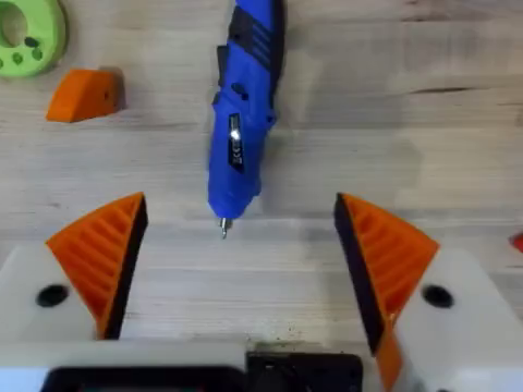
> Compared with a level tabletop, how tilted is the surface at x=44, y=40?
4 deg
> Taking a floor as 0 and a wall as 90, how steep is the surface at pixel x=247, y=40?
12 deg
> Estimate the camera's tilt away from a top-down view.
16 deg
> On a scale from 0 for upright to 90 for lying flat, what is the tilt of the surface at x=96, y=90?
3 deg
